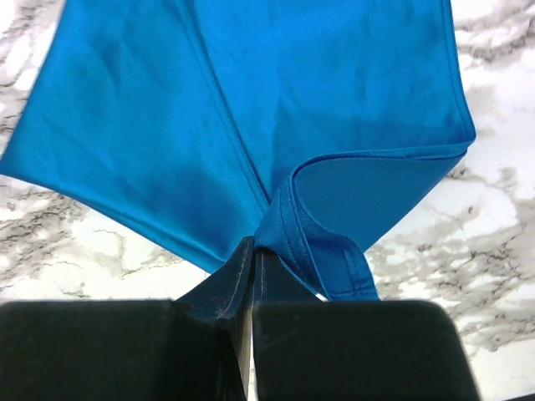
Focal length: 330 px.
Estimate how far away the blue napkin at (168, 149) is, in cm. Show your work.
Actual size ≈ 32.6 cm
Endpoints: (7, 149), (466, 149)
Size in pixels = 466 - 7 = 459 px
Distance from the camera = focal length · actual size / size in pixels = 330 · 32.6 / 459 = 23.4 cm
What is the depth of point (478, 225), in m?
0.251
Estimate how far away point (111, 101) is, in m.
0.232
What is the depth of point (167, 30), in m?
0.223
